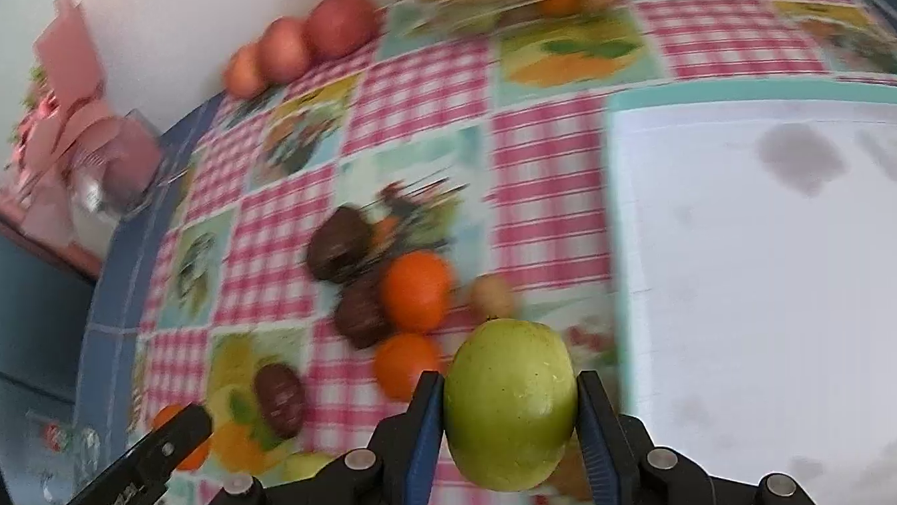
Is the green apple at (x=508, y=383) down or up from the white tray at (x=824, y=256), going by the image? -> down
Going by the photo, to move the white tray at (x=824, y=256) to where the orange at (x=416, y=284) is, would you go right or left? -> left
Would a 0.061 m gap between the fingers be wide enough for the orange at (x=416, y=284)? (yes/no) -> yes
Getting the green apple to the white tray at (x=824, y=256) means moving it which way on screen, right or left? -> right
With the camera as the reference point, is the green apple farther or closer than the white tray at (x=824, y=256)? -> closer
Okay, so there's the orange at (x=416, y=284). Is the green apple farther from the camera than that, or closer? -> closer
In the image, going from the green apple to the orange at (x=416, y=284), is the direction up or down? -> up
